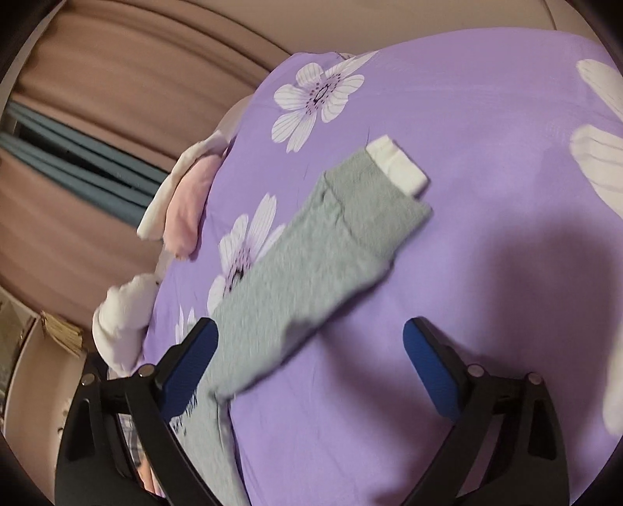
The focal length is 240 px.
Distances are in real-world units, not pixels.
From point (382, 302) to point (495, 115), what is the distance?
0.568 feet

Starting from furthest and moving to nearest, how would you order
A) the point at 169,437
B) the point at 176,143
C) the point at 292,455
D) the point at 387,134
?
the point at 176,143, the point at 387,134, the point at 292,455, the point at 169,437

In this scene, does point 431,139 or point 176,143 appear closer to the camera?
point 431,139

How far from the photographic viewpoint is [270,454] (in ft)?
0.55

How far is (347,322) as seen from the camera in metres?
0.17

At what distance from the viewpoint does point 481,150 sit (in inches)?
4.98

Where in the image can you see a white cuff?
(396, 169)

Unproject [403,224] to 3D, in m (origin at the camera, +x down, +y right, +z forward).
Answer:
(-0.021, 0.064, 0.157)

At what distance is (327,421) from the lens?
146 millimetres

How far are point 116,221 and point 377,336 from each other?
1.52 metres

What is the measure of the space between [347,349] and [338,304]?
3.4cm

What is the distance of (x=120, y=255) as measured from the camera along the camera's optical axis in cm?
114.7

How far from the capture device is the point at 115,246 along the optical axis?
111.0 centimetres

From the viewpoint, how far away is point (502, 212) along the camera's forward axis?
10.7 cm

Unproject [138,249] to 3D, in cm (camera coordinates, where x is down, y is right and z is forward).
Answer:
(-3.5, -106.3, 119.6)

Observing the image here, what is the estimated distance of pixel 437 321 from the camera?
121mm

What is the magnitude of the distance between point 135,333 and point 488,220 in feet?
2.74

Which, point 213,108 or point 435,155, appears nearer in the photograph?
point 435,155
